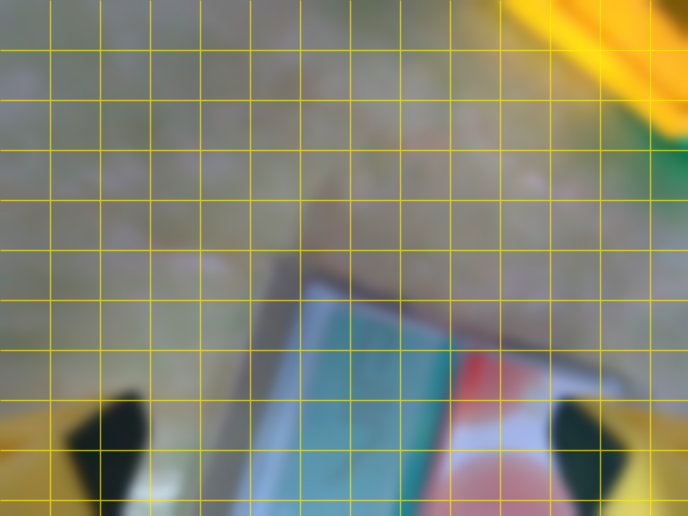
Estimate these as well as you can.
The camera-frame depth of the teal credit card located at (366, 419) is 14 cm.
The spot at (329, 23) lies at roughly 15 cm from the camera.
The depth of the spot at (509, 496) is 17 cm.
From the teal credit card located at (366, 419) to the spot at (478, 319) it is 7 cm.
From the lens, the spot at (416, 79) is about 17 cm away.
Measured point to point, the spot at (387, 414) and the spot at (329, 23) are 14 cm apart.
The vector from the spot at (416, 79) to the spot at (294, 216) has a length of 8 cm.
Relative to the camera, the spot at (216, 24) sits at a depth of 13 cm.
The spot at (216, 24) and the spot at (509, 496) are 21 cm apart.
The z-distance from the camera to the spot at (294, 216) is 14 cm.
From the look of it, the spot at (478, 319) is 18 cm from the camera.
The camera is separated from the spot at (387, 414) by 15 cm.
